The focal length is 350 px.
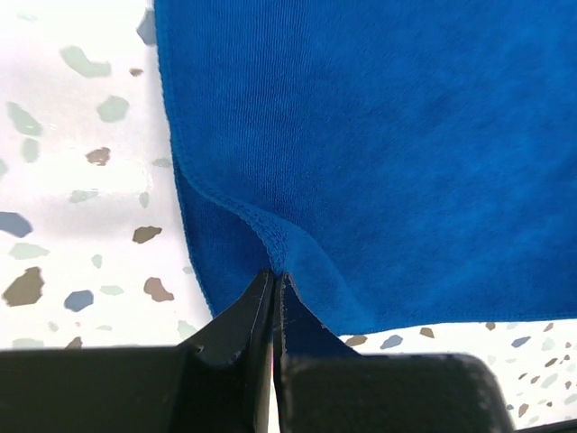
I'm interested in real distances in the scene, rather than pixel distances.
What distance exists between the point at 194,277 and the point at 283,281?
0.313ft

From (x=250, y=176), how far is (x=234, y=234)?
3.3 cm

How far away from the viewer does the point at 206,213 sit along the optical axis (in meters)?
0.18

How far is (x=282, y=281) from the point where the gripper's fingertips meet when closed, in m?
0.02

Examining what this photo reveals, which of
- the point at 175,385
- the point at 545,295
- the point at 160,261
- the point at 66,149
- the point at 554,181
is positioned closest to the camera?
the point at 175,385

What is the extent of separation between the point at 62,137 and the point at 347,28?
0.464 ft

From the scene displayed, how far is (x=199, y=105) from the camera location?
0.540 feet

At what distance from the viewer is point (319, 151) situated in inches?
7.32

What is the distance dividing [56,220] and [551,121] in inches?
11.30

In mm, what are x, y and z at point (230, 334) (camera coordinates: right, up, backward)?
(-15, -27, -82)

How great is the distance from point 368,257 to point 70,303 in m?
0.17

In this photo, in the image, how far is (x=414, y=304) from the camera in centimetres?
24.8

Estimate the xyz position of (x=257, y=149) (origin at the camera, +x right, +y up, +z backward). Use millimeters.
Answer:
(-19, 35, -178)

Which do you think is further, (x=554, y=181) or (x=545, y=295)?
(x=545, y=295)

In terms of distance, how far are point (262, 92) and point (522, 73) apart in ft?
0.49

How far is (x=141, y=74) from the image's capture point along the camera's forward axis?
0.16 meters

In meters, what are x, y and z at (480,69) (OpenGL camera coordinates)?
(0.102, 0.082, -0.190)

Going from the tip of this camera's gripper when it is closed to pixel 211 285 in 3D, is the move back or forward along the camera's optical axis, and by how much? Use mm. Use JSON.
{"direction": "forward", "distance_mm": 52}

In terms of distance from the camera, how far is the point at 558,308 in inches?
10.78

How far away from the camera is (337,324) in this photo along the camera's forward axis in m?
0.23

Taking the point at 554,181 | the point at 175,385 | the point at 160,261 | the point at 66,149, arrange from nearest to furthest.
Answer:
the point at 175,385 < the point at 66,149 < the point at 160,261 < the point at 554,181

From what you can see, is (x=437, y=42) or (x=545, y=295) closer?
(x=437, y=42)

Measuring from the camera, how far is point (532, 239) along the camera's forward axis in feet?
0.82

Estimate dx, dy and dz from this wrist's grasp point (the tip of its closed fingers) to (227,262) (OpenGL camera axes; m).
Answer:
(-0.029, 0.000, -0.048)

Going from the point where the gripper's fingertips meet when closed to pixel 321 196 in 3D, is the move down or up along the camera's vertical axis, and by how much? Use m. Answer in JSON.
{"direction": "up", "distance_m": 0.037}

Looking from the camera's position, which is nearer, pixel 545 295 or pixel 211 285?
pixel 211 285

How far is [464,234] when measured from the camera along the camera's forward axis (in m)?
0.23
